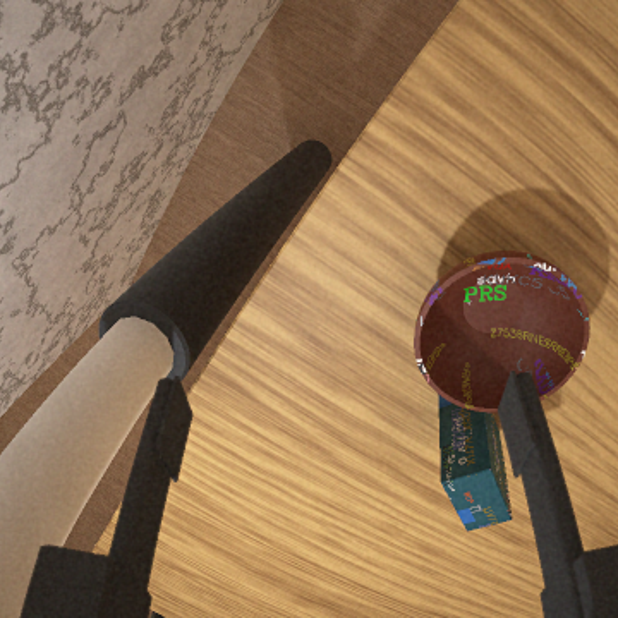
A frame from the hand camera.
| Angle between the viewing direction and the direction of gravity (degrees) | 31 |
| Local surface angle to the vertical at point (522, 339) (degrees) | 52 |
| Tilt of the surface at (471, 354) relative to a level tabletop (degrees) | 42 |
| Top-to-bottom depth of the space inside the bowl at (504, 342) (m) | 0.05 |
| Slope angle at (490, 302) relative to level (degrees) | 0 |
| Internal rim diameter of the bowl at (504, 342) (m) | 0.11 |
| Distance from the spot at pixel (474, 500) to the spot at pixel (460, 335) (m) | 0.12 |
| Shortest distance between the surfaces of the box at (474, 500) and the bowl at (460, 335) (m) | 0.01 |
